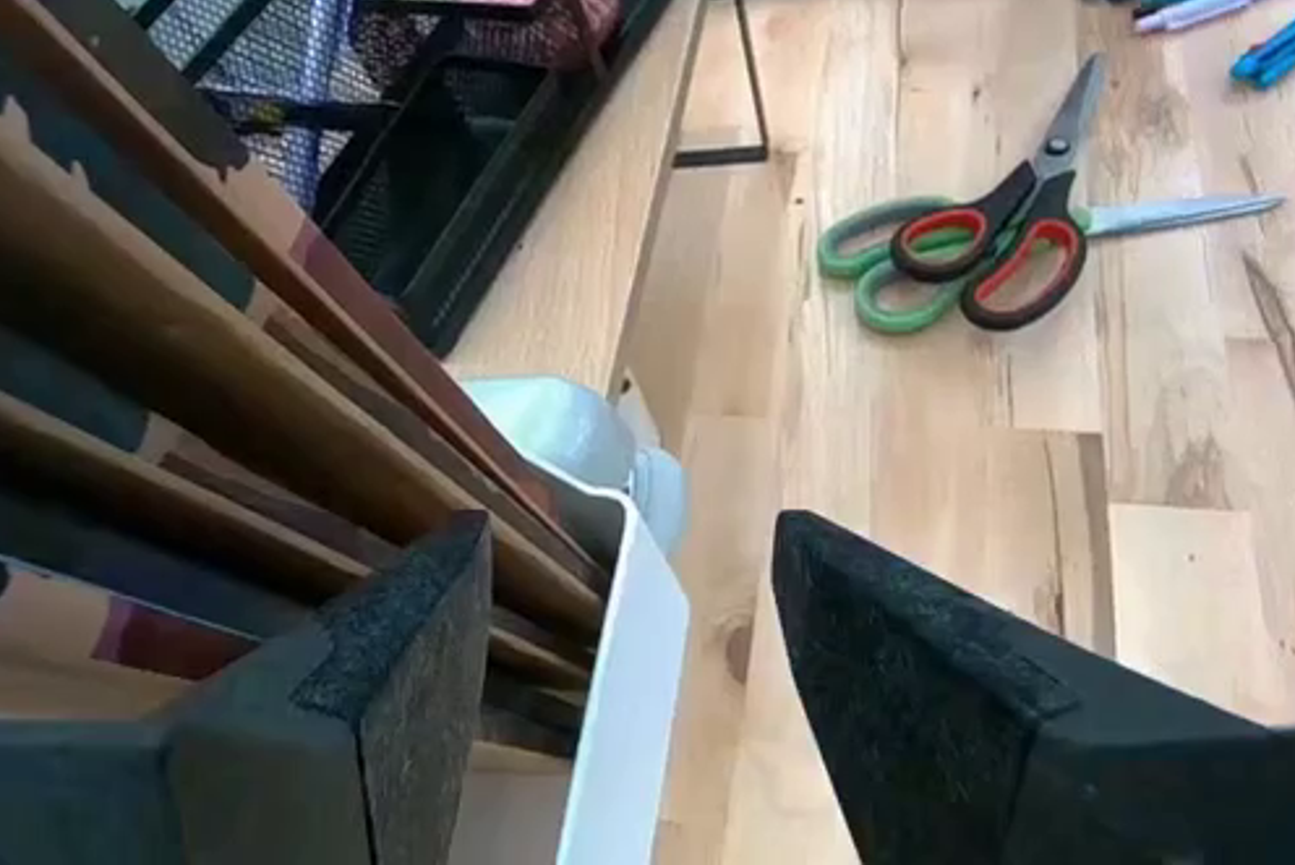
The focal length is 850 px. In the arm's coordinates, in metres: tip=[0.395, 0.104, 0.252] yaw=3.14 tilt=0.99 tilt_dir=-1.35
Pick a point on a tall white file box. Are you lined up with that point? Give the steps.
Tall white file box: pixel (635, 607)
Where the gripper would land if lowered straight down: (813, 830)
Offset right in the picture ≈ -0.016 m
Offset up in the picture ≈ 0.017 m
Picture right, in the arm's axes = (cos(yaw), sin(yaw)) = (cos(3.14), sin(3.14)) = (-1.000, 0.002)
Picture up, in the arm's axes = (-sin(yaw), cos(yaw)) = (-0.002, -1.000)
Move = offset right × picture right + offset up × picture up = -0.016 × (-1.000, 0.002) + 0.017 × (-0.002, -1.000) = (0.016, -0.017) m
Goal = tip + move = (0.395, 0.104) + (0.016, -0.017) = (0.411, 0.087) m
Distance to move = √(0.016² + (-0.017)²) = 0.023 m
Lined up (within 0.02 m)? 0.023 ≥ 0.02, so no
